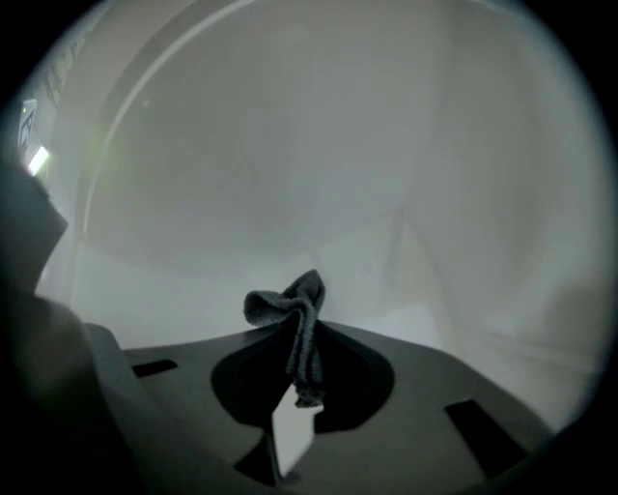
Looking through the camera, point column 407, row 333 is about 10.8 centimeters away.
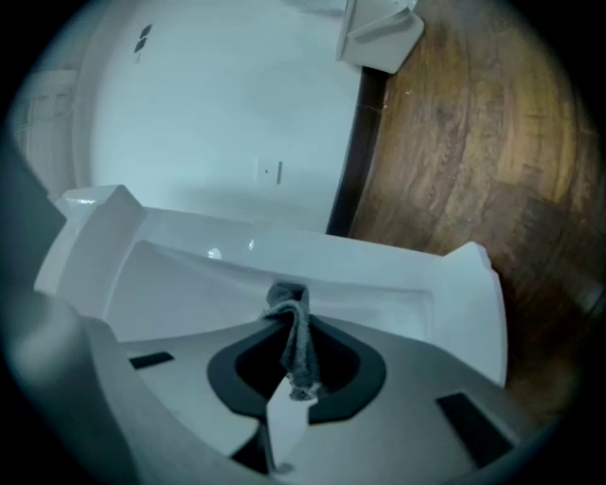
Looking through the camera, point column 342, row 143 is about 44.3 centimeters away.
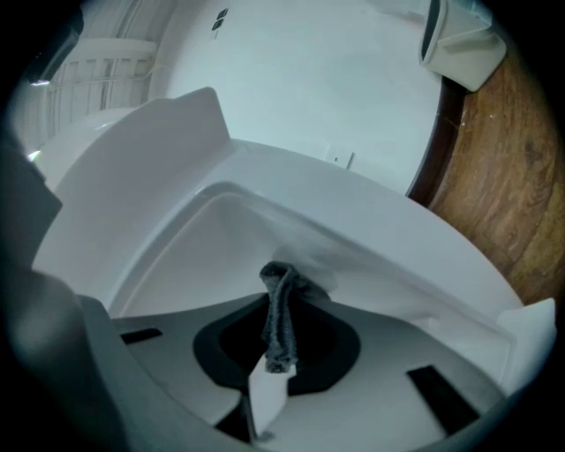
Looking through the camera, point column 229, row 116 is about 56.5 centimeters away.
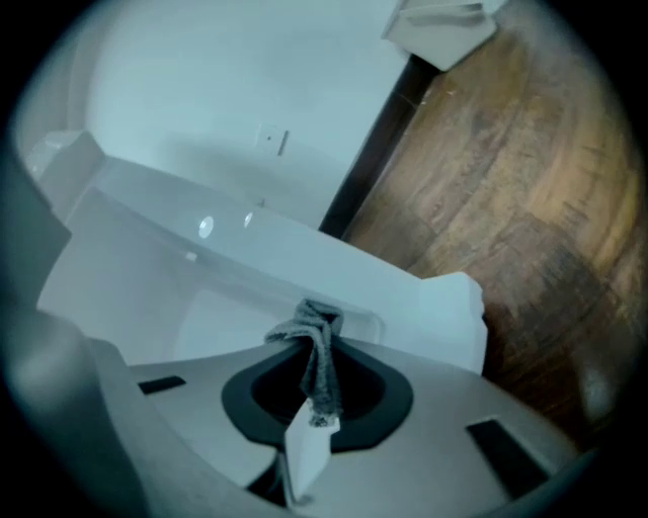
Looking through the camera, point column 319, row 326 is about 10.0 centimeters away.
